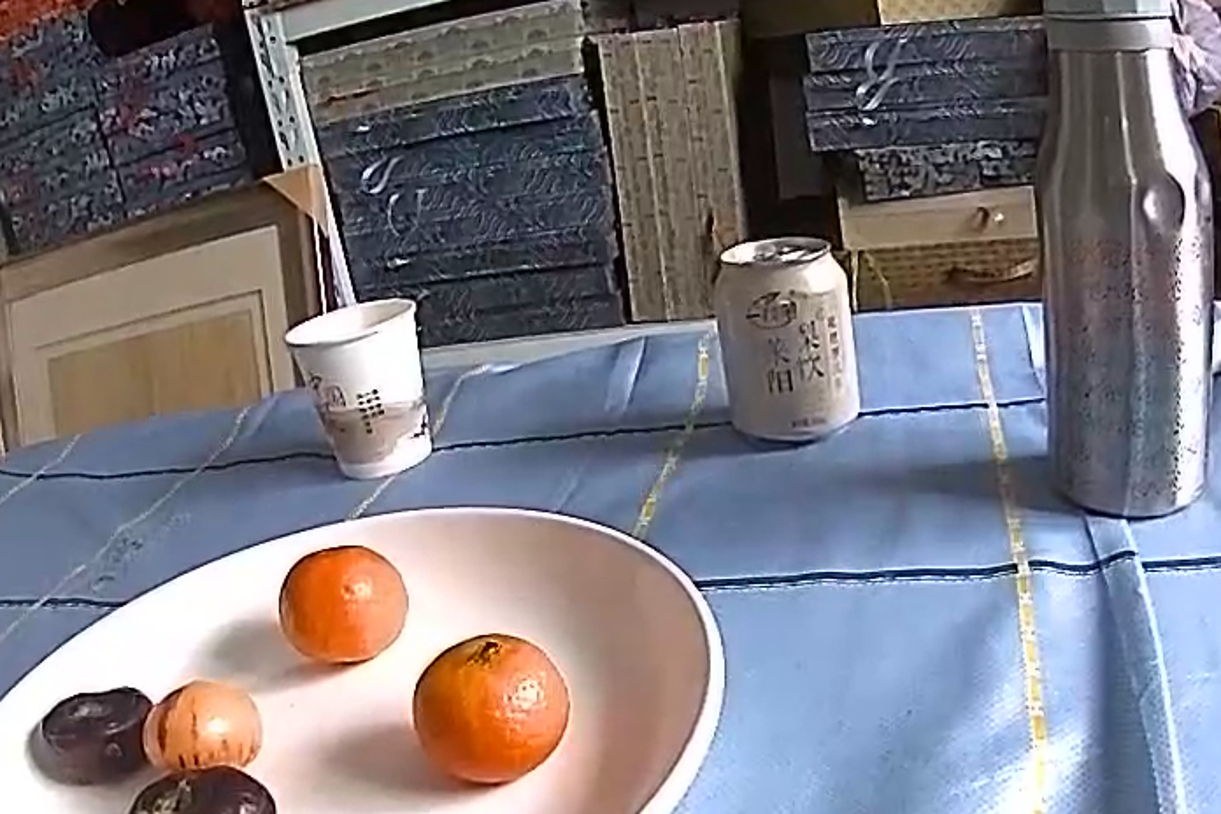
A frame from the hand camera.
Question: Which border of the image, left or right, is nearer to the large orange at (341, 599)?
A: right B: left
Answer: B

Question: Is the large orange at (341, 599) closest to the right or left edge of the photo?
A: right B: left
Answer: B

